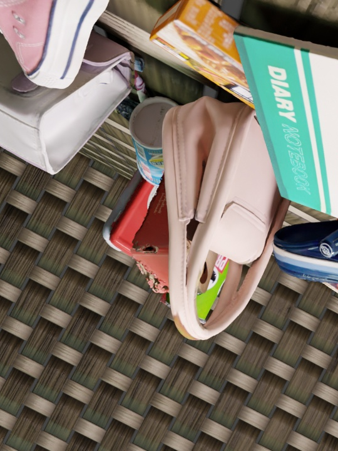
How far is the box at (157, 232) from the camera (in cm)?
67.2
